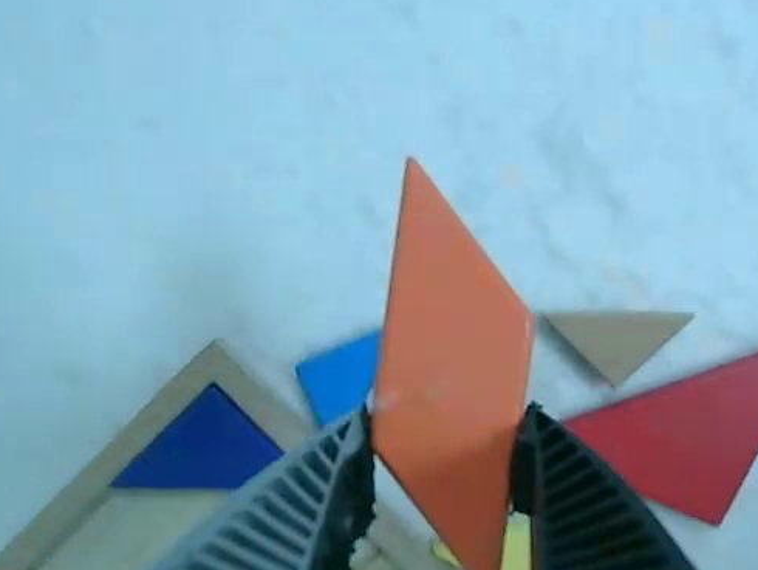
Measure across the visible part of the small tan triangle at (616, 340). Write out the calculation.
Physical size ≈ 2.4 cm
Opposite edges: (616, 310), (616, 386)
Size in pixels = 386 - 310 = 76 px
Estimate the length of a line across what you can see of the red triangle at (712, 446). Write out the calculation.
Physical size ≈ 4.3 cm
Opposite edges: (688, 377), (732, 502)
Size in pixels = sqrt((732 - 688)^2 + (502 - 377)^2) = 133 px
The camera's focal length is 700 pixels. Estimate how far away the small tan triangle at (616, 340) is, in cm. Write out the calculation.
Distance = focal length * physical size / size in pixels = 700 * 2.4 / 76 = 22.1 cm
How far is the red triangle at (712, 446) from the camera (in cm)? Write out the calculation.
Distance = focal length * physical size / size in pixels = 700 * 4.3 / 133 = 22.6 cm
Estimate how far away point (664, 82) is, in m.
0.221
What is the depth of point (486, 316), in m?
0.119
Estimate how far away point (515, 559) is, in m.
0.228
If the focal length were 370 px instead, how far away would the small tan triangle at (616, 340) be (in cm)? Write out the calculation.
Distance = focal length * physical size / size in pixels = 370 * 2.4 / 76 = 11.7 cm
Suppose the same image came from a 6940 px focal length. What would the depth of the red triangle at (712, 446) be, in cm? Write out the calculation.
Distance = focal length * physical size / size in pixels = 6940 * 4.3 / 133 = 224.4 cm
